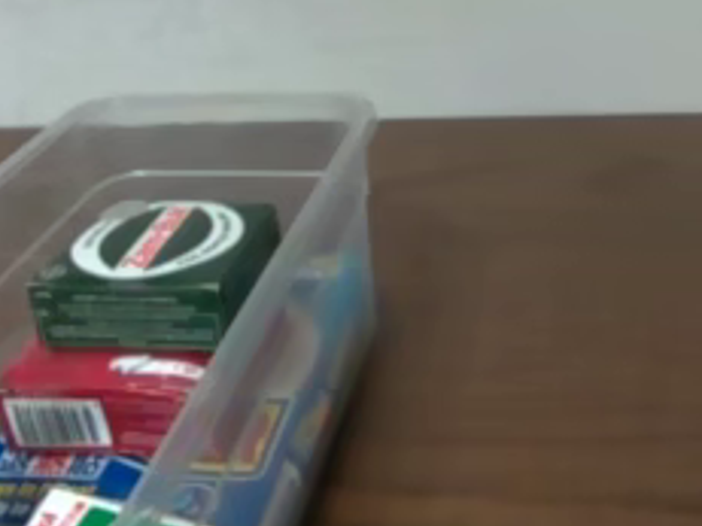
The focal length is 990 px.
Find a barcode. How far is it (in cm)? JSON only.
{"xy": [53, 424], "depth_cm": 30.6}
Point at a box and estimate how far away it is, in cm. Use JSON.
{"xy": [147, 287], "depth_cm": 29.5}
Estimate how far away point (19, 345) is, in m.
0.35
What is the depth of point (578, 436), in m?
0.36
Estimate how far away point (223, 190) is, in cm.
41.1
